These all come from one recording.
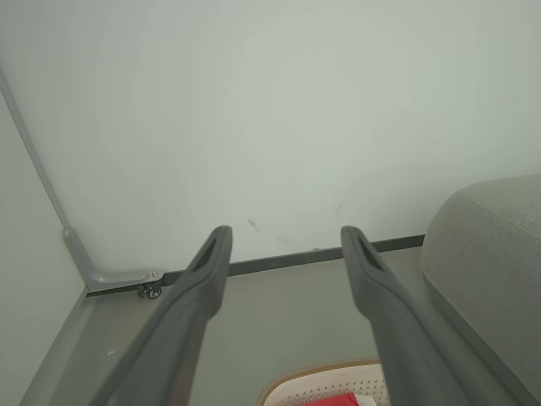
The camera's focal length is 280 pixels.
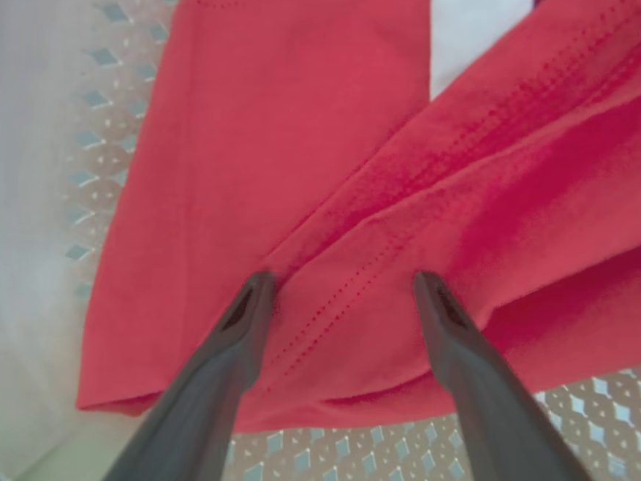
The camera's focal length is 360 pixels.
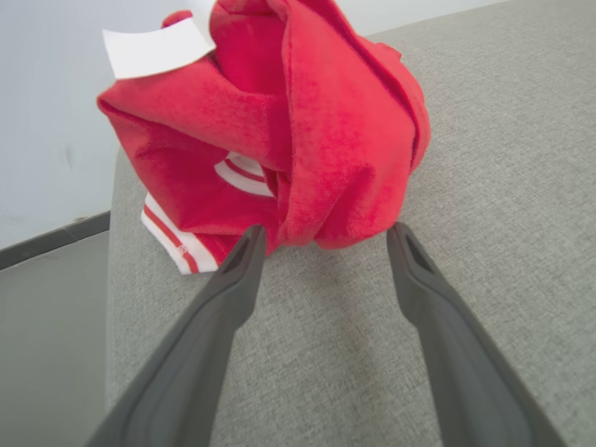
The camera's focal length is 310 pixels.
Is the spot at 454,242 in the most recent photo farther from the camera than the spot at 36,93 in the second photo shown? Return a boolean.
true
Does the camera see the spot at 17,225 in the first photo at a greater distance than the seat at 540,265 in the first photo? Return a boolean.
true
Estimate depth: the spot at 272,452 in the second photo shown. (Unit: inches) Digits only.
5.3
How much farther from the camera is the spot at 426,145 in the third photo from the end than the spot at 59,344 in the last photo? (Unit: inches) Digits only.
7.8
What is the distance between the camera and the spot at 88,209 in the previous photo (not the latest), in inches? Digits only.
5.3
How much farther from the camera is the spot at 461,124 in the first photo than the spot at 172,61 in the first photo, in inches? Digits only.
5.0
